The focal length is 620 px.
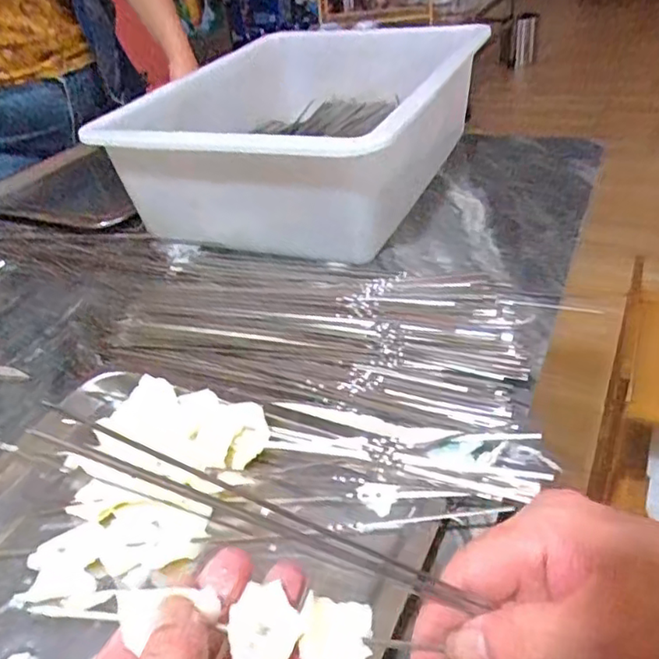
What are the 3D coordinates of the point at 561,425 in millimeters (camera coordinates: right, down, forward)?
(493, 205, 1314)

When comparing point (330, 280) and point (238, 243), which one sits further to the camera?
point (238, 243)

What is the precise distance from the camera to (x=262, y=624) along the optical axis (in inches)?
9.96

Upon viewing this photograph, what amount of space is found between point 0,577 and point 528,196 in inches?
23.55

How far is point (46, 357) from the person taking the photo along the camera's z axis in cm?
52.3

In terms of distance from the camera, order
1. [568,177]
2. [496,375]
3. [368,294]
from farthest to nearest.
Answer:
[568,177] > [368,294] > [496,375]

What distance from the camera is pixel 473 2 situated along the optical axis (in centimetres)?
255.7

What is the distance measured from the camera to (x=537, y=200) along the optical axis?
0.68 meters

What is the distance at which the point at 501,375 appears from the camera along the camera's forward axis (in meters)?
0.43

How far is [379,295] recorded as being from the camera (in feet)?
1.67

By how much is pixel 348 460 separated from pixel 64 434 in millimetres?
198

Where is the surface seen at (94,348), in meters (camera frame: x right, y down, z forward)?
(-0.199, 0.016, 0.524)

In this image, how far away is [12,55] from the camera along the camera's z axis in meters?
0.81

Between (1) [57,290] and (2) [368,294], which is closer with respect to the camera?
(2) [368,294]

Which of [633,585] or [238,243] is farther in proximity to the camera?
[238,243]

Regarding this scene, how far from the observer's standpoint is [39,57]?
2.735ft

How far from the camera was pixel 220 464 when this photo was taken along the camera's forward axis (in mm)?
381

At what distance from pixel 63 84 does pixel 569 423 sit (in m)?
1.13

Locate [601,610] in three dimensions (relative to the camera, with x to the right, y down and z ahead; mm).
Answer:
(101, 104, 229)

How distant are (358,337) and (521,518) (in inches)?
9.03

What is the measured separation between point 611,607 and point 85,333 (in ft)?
1.51

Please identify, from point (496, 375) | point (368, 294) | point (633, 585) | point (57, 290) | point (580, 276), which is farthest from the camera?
point (580, 276)

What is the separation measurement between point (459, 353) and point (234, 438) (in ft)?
0.56
